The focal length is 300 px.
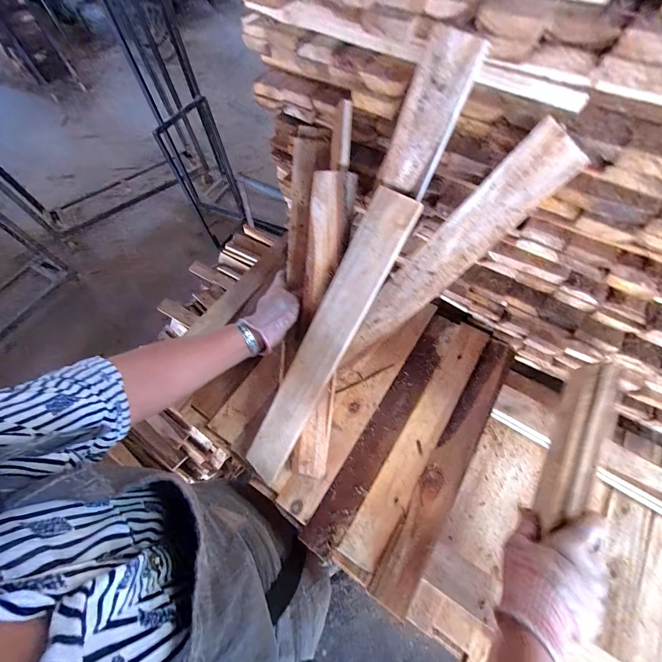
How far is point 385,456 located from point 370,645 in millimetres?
1012

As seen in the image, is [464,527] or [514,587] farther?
[464,527]

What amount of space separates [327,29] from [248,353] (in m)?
0.483

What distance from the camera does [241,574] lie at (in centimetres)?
27.2

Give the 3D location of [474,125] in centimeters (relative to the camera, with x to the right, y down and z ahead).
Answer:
(16.9, -24.3, 35.4)

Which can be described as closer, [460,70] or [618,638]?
[460,70]

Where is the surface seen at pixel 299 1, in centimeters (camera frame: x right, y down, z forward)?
(-4.1, -42.9, 39.1)

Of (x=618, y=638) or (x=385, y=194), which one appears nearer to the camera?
(x=385, y=194)

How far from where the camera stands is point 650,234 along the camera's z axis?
34.5 centimetres

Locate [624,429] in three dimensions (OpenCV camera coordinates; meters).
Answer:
(0.584, 0.196, 0.598)

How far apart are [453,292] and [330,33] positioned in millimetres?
478

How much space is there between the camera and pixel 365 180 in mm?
536

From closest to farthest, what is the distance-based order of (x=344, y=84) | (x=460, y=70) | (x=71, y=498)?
(x=71, y=498), (x=460, y=70), (x=344, y=84)

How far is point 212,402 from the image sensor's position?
58.7 centimetres

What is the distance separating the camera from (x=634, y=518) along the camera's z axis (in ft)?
1.735

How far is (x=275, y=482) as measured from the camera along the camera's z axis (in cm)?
51.4

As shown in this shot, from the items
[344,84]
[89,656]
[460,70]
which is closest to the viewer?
[89,656]

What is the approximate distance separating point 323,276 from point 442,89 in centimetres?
25.5

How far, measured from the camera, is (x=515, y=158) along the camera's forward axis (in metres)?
0.315

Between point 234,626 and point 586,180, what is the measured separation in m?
0.583

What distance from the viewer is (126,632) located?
16.1 cm

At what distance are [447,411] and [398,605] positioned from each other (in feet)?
0.990

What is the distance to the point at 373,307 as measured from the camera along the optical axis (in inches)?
18.57
